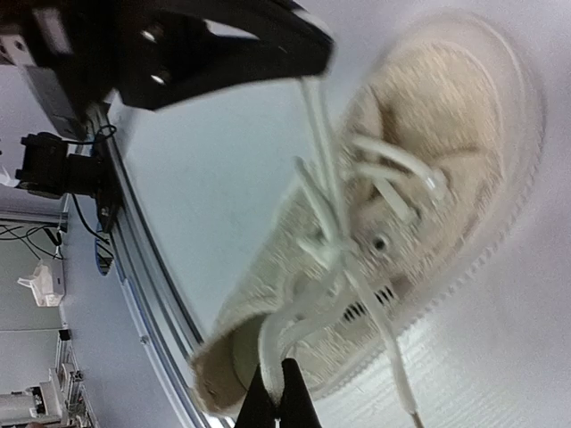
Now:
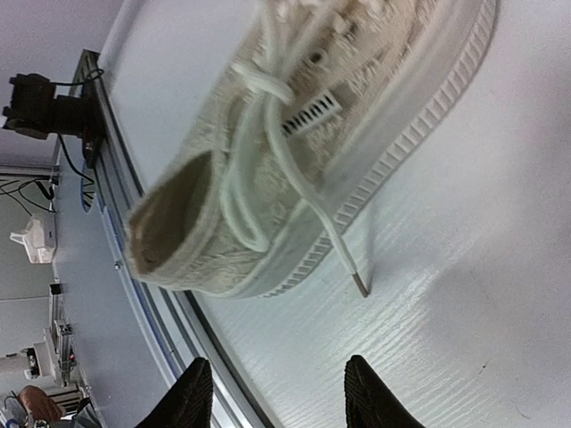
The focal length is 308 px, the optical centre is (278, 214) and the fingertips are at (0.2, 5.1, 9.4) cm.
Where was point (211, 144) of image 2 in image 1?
[272, 307]
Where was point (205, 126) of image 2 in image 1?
[265, 287]
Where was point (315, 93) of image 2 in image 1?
[377, 282]
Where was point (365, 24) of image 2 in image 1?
[428, 214]
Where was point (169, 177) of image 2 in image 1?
[229, 328]
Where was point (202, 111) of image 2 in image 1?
[259, 268]
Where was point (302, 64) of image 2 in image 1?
[366, 249]
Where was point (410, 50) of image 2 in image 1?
[463, 241]
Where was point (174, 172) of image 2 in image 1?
[233, 325]
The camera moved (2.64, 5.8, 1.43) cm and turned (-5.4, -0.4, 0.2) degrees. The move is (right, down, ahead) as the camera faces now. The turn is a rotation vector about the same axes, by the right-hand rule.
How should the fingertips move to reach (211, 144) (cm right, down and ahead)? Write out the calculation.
In image 1: (272, 307)
Lens distortion: small
Corrected for the turn = (272, 307) rotated by (5.4, 0.4, -0.2) degrees = (275, 276)
Shift in y = 276 − 144 = 132 px
Pixels from centre = 276 − 214 = 62 px
Depth = (focal length × move down − pixels from centre × move ahead) ÷ shift = (308 × 5.8 − 62 × 1.43) ÷ 132 = (1786.4 − 88.66) ÷ 132 = 1697.74 ÷ 132 = 12.9 cm
Right of the camera = (x − centre x) × depth ÷ focal length = (211 − 278) × 12.9 ÷ 308 = -2.8 cm
Down from the camera = (y − centre y) × depth ÷ focal length = (144 − 214) × 12.9 ÷ 308 = -2.9 cm
Offset = (right, down, depth) − fingertips = (-2.8, -2.9, 12.9) − (0.2, 5.1, 9.4) = (-3.0, -8.0, 3.5) cm
Is that point where the fingertips would close? no
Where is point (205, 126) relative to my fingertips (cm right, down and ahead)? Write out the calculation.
In image 1: (265, 287)
Lens distortion: small
Corrected for the turn = (265, 287) rotated by (5.4, 0.4, -0.2) degrees = (268, 257)
Shift in y = 257 − 126 = 131 px
Pixels from centre = 257 − 214 = 43 px
Depth = (focal length × move down − pixels from centre × move ahead) ÷ shift = (308 × 5.8 − 43 × 1.43) ÷ 131 = (1786.4 − 61.49) ÷ 131 = 1724.91 ÷ 131 = 13.2 cm
Right of the camera ≈ -3.3 cm
Down from the camera ≈ -4.0 cm
Offset = (right, down, depth) − fingertips = (-3.3, -4.0, 13.2) − (0.2, 5.1, 9.4) = (-3.5, -9.1, 3.8) cm
Is that point where the fingertips would close? no
